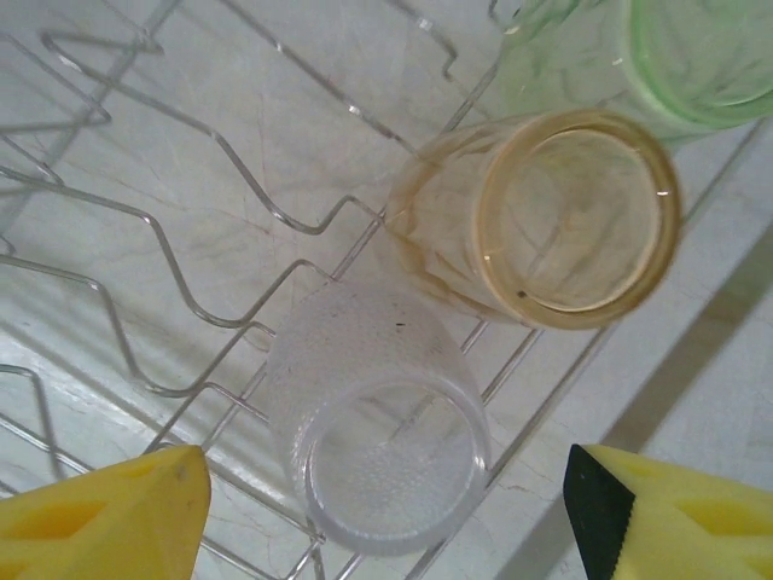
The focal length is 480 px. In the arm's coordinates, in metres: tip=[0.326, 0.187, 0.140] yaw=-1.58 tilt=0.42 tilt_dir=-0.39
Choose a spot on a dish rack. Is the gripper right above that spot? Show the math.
Dish rack: at (39, 145)
Spot straight below the gripper: (341, 349)
Gap right in the image ≈ -0.124 m
Gap up in the image ≈ 0.091 m
Image right, in the arm's axes = (cos(yaw), sin(yaw)) = (cos(-1.58), sin(-1.58)) = (-0.009, -1.000)
Image up, in the arm's axes = (-sin(yaw), cos(yaw)) = (1.000, -0.009)
Move = gap right * image right + gap up * image up = -0.124 * (-0.009, -1.000) + 0.091 * (1.000, -0.009) = (0.092, 0.123) m
New position = tip + move = (0.326, 0.187) + (0.092, 0.123) = (0.418, 0.310) m
Length of the move = sqrt(0.092^2 + 0.123^2) = 0.154 m
Lined up (within 0.02 m)? 0.154 >= 0.02, so no
